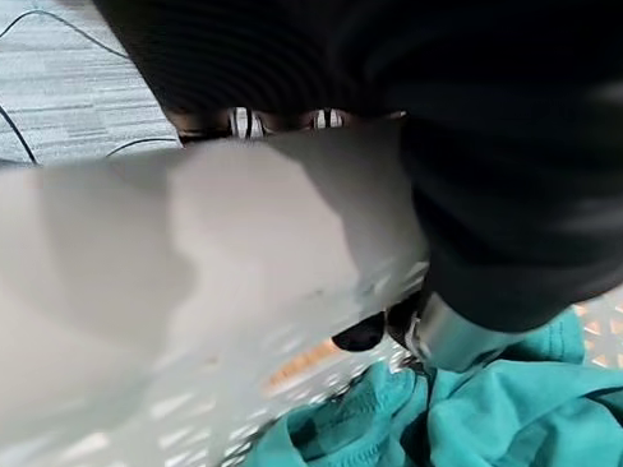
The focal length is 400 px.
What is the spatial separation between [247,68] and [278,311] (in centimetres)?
4.0

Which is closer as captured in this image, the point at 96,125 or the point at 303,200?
the point at 303,200

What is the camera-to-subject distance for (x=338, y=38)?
59mm

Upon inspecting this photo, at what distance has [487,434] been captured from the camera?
5.48 inches

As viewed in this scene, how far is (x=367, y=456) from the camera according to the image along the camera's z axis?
0.124m

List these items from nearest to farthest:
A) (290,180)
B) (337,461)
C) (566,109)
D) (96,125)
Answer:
(566,109)
(290,180)
(337,461)
(96,125)

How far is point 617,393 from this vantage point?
0.150 metres

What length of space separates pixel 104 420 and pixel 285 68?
62 mm

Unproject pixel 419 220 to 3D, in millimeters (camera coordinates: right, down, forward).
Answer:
(19, -2, 70)

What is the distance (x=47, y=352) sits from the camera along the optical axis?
50 millimetres

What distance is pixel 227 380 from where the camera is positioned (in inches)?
2.74

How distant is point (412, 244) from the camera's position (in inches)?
2.81

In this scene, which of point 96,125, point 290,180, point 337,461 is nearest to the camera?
point 290,180

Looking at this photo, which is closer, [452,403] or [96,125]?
[452,403]

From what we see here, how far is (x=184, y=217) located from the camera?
0.058 m

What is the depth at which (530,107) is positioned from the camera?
0.046 meters

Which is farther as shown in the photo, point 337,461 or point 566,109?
point 337,461

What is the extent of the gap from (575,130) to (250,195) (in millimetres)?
43

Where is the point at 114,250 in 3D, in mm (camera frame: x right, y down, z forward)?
(-25, 2, 54)

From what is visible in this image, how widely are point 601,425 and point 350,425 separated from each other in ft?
0.326

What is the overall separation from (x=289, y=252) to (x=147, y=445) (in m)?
0.047

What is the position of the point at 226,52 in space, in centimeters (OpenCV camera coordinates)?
(-1.3, -2.8, 6.7)

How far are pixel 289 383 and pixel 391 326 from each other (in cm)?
2.9
